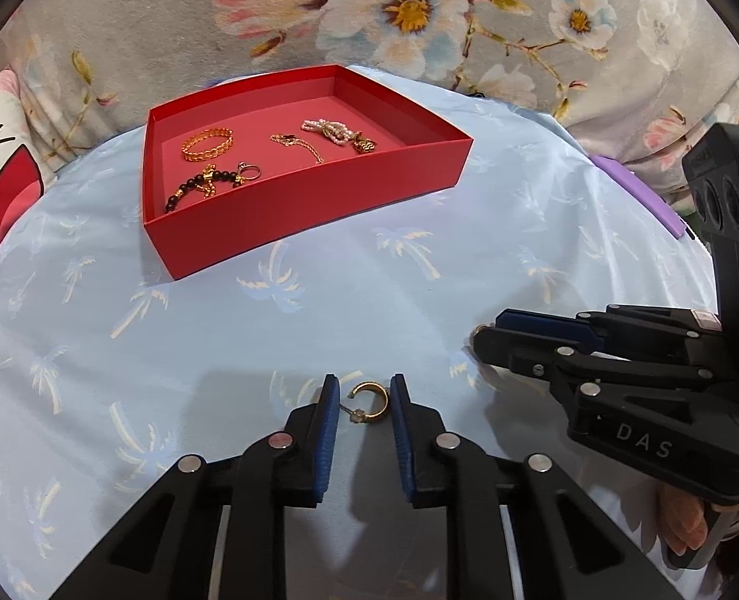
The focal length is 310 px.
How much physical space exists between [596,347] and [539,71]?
0.528m

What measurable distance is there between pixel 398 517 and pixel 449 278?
5.36 inches

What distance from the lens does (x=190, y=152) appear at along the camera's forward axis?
0.826 feet

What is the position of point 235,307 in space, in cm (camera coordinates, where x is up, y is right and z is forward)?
(-0.4, -7.3, 15.5)

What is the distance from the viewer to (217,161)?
242mm

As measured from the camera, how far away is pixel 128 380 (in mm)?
117

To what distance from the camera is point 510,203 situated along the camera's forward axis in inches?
9.92

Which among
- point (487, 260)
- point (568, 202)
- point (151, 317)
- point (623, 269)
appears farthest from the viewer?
point (568, 202)

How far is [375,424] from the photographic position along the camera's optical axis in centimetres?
12.1

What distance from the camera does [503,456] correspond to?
113mm

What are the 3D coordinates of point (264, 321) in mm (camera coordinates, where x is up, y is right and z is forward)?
(-11, -54, 151)

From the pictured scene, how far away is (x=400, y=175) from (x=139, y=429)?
224mm

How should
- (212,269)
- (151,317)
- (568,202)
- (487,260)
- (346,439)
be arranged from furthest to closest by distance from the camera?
(568,202), (487,260), (212,269), (151,317), (346,439)

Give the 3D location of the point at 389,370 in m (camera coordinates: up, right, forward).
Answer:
(-0.033, 0.009, 0.139)

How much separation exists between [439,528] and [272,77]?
0.435 meters

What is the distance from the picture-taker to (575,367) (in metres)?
0.086

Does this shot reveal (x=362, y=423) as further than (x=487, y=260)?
No

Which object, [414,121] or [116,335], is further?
[414,121]

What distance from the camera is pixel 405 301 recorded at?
16.7cm

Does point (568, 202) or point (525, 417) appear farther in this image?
point (568, 202)

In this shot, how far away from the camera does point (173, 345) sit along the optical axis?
0.441 ft

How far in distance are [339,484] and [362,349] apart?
0.065 m

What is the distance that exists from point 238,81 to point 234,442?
0.369 meters
